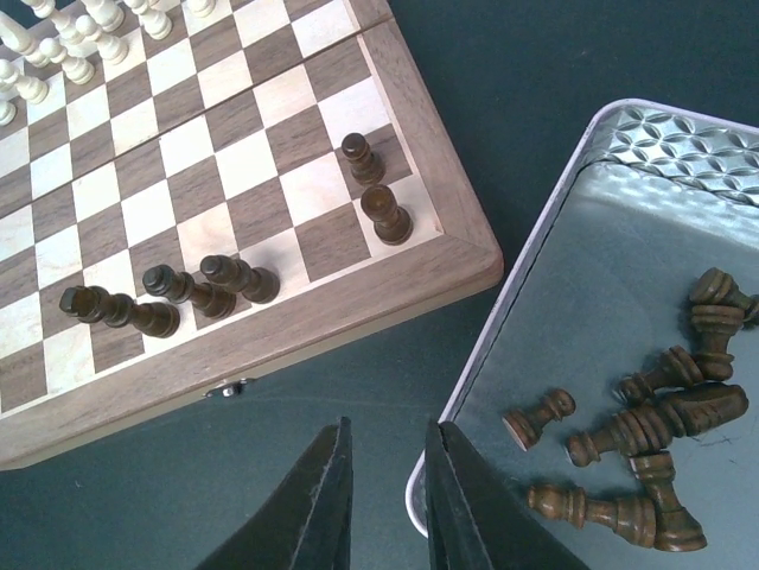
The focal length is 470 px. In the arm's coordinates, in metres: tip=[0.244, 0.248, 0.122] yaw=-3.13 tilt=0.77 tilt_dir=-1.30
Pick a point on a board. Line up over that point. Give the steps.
Board: at (441, 220)
Where the gripper would land: (451, 435)
Error right in the picture ≈ 0.003 m
Error up in the picture ≈ 0.090 m
Picture right, in the arm's axes = (cos(yaw), sin(yaw)) = (cos(-3.13), sin(-3.13)) = (-1.000, -0.012)
Picture up, in the arm's axes = (-sin(yaw), cos(yaw)) = (0.012, -1.000)
Move = error right × picture right + error up × picture up = 0.003 × (-1.000, -0.012) + 0.090 × (0.012, -1.000) = (-0.002, -0.090) m
Target = tip + move = (0.244, 0.248) + (-0.002, -0.090) = (0.242, 0.158) m
Length of the move = √((-0.002)² + (-0.090)²) = 0.090 m
Lined up before moving (within 0.02 m)? 0.090 ≥ 0.02, so no
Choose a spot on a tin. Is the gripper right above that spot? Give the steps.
Tin: at (557, 297)
Where the gripper would land: (451, 435)
Error right in the picture ≈ 0.050 m
Error up in the picture ≈ 0.057 m
Picture right, in the arm's axes = (cos(yaw), sin(yaw)) = (cos(-3.13), sin(-3.13)) = (-1.000, -0.012)
Picture up, in the arm's axes = (-sin(yaw), cos(yaw)) = (0.012, -1.000)
Move = error right × picture right + error up × picture up = 0.050 × (-1.000, -0.012) + 0.057 × (0.012, -1.000) = (-0.049, -0.058) m
Target = tip + move = (0.244, 0.248) + (-0.049, -0.058) = (0.195, 0.190) m
Length of the move = √((-0.049)² + (-0.058)²) = 0.076 m
Lined up (within 0.02 m)? 0.076 ≥ 0.02, so no
